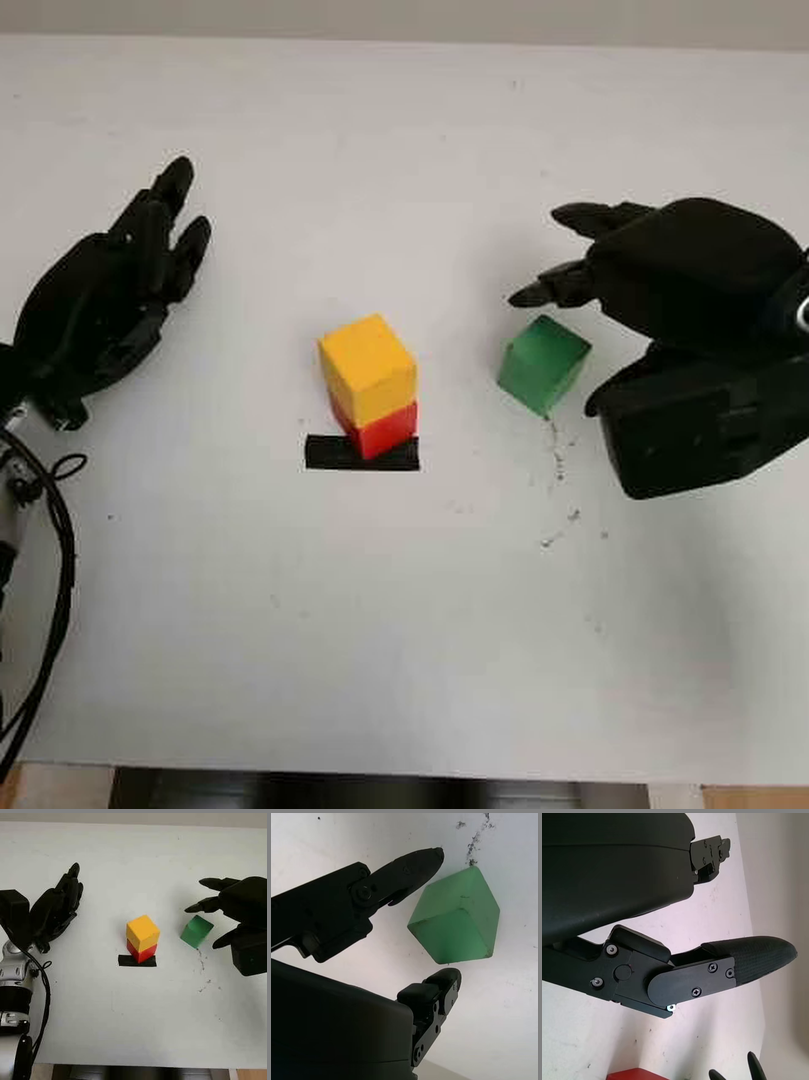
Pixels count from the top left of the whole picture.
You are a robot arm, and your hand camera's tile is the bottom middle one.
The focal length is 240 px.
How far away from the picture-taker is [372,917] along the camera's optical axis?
0.263 metres

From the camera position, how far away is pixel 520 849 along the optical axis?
157 millimetres

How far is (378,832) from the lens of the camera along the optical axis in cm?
18.3

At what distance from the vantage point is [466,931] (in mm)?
160

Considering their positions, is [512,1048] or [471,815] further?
[512,1048]

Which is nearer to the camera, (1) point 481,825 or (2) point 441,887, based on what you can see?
(1) point 481,825

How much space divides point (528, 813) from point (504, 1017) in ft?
0.852

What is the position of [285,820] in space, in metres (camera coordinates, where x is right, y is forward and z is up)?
(-0.105, 0.204, 0.111)

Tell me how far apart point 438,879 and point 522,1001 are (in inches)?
7.18

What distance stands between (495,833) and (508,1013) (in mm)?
237

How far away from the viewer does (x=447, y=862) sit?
0.598ft

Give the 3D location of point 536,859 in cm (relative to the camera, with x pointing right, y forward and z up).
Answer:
(8.6, 15.9, 5.7)

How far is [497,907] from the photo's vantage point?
0.192 metres

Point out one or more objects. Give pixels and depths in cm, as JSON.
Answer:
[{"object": "green cube", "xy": [455, 918], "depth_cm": 15.5}]

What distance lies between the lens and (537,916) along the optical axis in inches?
7.50

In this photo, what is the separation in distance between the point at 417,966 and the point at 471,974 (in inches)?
2.65

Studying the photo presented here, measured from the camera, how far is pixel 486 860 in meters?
0.171

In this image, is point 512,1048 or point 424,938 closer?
point 424,938
